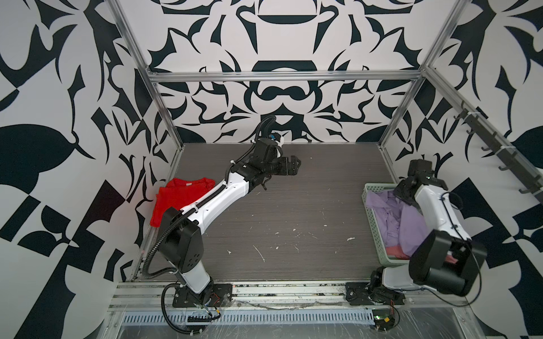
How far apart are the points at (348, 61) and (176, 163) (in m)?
1.013
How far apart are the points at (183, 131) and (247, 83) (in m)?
0.481
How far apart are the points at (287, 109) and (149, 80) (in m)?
0.653
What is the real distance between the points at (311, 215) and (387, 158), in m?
0.622
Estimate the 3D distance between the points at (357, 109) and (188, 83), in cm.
85.4
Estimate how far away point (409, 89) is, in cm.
100.5
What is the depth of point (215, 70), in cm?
95.0
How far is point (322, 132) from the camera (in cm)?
123.2
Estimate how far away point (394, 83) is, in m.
1.008
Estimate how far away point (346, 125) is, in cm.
119.3
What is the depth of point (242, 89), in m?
1.020
